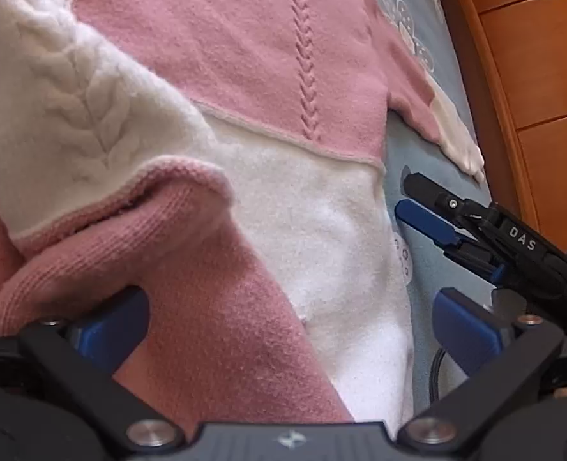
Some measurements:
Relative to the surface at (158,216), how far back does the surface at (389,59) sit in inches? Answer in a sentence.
Subtracting the depth of the surface at (158,216) from that of the surface at (389,59) gives 13.7 inches.
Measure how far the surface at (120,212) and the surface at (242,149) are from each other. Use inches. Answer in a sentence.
As the crow flies, the surface at (120,212) to the surface at (242,149) is 4.9 inches.
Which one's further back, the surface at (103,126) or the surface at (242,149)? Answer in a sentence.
In this photo, of the surface at (103,126) and the surface at (242,149), the more distant one is the surface at (242,149).
